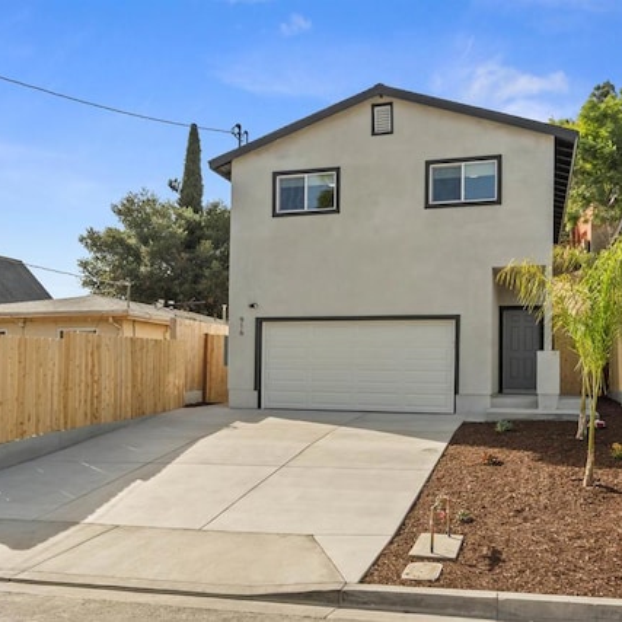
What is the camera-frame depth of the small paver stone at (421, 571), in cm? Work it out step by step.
Opposite edges: (402, 570), (441, 572)
Real size across the line of sight: about 33.2 cm
Size in pixels = sqrt((441 - 402)^2 + (572 - 570)^2) = 39 px
Focal length: about 690 px
Depth = focal length * real size / size in pixels = 690 * 33.2 / 39 = 587.4 cm
